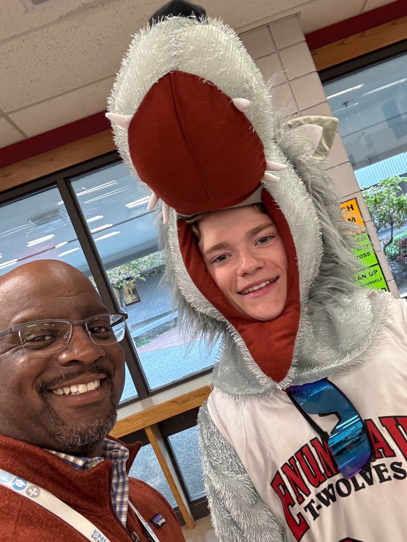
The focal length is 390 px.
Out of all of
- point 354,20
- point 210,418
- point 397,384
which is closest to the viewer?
point 397,384

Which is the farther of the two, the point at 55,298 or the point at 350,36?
the point at 350,36

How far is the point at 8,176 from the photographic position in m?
2.70

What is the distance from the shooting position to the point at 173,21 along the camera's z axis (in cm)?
66

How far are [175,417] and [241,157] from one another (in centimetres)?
231

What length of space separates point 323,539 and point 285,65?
2485 millimetres

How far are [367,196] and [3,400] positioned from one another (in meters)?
2.64

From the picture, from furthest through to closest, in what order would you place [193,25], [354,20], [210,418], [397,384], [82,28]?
[354,20] > [82,28] > [210,418] > [397,384] > [193,25]

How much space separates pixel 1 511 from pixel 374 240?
2216 millimetres

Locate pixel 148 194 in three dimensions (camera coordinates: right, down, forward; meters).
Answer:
(-0.13, -0.17, 0.88)

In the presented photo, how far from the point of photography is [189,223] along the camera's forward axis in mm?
860

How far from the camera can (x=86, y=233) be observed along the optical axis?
277 centimetres

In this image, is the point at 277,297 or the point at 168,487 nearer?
the point at 277,297

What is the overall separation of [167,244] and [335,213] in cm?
40

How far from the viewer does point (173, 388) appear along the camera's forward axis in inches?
108

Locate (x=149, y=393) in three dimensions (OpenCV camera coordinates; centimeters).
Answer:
(-39, 88, 277)

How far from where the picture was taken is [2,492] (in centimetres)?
62

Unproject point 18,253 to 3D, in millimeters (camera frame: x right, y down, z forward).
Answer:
(-1391, -132, 2922)

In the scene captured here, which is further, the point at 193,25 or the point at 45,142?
the point at 45,142

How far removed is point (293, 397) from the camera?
843 millimetres

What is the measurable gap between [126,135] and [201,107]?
0.15 metres

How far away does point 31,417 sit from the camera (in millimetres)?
740

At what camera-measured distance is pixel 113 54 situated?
210 cm
